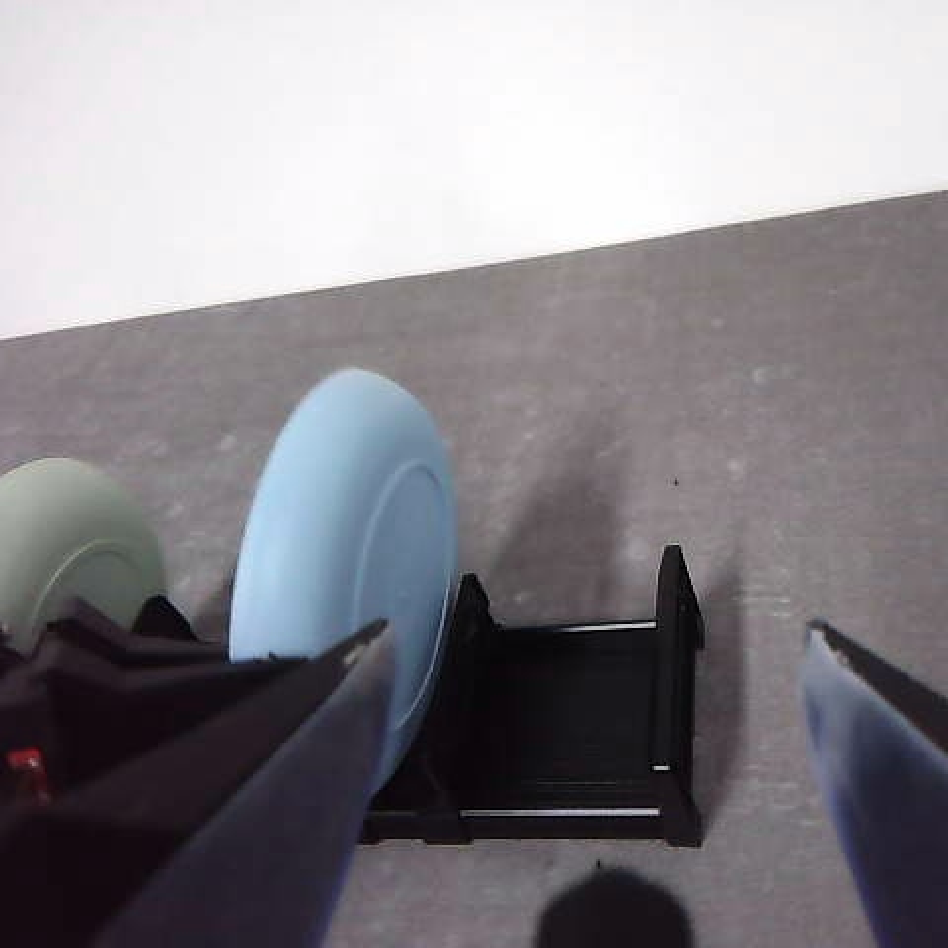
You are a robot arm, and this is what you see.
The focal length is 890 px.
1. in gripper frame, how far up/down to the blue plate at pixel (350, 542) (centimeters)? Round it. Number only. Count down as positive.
6
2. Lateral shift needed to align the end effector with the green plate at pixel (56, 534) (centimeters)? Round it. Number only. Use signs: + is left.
25
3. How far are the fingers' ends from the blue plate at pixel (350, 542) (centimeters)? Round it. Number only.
19
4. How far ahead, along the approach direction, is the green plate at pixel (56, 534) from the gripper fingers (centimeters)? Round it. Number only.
27
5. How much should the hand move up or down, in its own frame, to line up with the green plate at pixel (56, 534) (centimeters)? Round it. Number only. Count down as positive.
11
